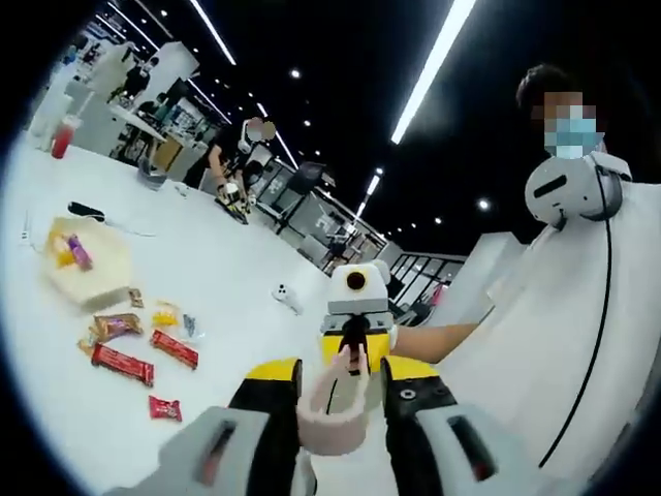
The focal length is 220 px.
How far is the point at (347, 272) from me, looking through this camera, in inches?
Roughly 10.8 in from the viewpoint.

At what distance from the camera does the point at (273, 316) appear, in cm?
That's 60.5 cm.

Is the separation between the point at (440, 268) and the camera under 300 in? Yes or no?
Yes.

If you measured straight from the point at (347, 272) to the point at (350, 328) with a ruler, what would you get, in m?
Approximately 0.070 m.

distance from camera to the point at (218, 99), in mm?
4166 mm from the camera.

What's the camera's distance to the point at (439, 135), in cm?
Depth: 231.8 cm.

